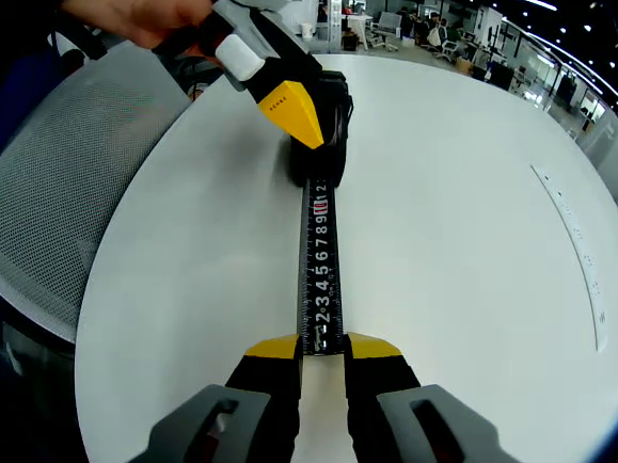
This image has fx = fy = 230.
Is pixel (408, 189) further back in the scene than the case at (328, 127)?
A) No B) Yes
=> B)
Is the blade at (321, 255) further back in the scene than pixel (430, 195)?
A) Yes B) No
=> B)
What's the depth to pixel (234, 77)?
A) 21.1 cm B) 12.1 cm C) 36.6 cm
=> B)
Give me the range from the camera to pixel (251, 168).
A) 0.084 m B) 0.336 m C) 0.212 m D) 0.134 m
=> C)
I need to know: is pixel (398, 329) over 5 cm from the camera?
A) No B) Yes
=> B)
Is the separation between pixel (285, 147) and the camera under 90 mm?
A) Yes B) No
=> B)
